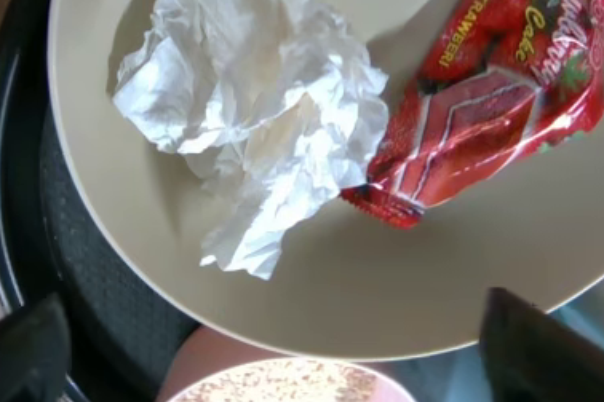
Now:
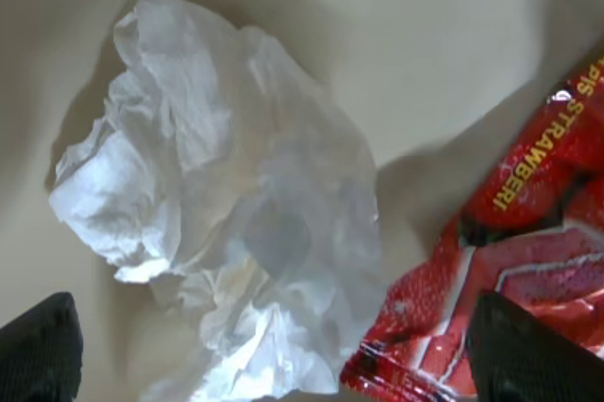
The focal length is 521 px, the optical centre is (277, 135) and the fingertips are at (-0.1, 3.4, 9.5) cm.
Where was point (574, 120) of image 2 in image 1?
out of view
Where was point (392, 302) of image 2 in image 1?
[380, 142]
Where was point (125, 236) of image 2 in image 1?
[174, 124]
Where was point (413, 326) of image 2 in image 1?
[394, 156]
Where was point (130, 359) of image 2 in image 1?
[181, 225]
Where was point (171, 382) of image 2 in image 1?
[223, 228]
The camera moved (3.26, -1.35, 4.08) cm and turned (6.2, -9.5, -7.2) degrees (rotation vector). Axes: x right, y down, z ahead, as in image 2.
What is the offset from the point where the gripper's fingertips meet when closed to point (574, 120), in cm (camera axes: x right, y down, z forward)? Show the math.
Same point in image 1: out of view, so can't triangulate
Depth by eye ≈ 11.9 cm
Right of the camera = (x − centre x) × depth / focal length = (574 − 277) × 11.9 / 521 = 6.8 cm
Down from the camera = (y − centre y) × depth / focal length = (120 − 135) × 11.9 / 521 = -0.3 cm
Offset = (right, down, depth) − fingertips = (6.8, -0.3, 11.9) − (-0.1, 3.4, 9.5) = (6.9, -3.7, 2.4) cm
Would the fingertips close on that exact spot? no
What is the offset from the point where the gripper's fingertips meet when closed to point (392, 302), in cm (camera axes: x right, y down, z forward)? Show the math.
Same point in image 1: (380, 142)
Lens distortion: small
Corrected for the turn = (380, 142) rotated by (-6.2, 9.5, 7.2) degrees = (469, 220)
Disparity in y = 220 − 302 = -82 px
Pixels from centre = 220 − 135 = 85 px
Depth = (focal length × move down − pixels from centre × move ahead) / disparity = (521 × (-1.35) − 85 × 4.08) / (-82) = (-703.35 − 346.8) / (-82) = -1050.15 / (-82) = 12.8 cm
Right of the camera = (x − centre x) × depth / focal length = (392 − 277) × 12.8 / 521 = 2.8 cm
Down from the camera = (y − centre y) × depth / focal length = (302 − 135) × 12.8 / 521 = 4.1 cm
Offset = (right, down, depth) − fingertips = (2.8, 4.1, 12.8) − (-0.1, 3.4, 9.5) = (2.9, 0.7, 3.3) cm
Would the fingertips close on that exact spot? no
